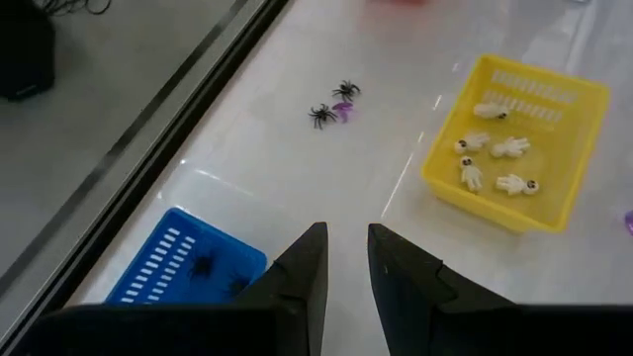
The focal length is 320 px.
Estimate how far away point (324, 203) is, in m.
0.336
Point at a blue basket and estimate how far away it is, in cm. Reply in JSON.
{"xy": [161, 280], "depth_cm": 30.9}
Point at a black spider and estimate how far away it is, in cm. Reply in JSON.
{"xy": [348, 89], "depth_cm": 39.1}
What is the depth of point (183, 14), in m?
1.925
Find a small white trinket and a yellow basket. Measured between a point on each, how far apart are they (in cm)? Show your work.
Small white trinket: at (473, 141), depth ≈ 32.2 cm
Yellow basket: at (557, 103), depth ≈ 30.5 cm
Offset in the image plane ≈ 8.1 cm
Depth offset = 32.2 − 30.5 = 1.7 cm
Total distance = √(offset in the image plane² + depth offset²) = √(8.1² + 1.7²) = 8.3 cm
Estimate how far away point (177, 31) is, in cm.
186.6
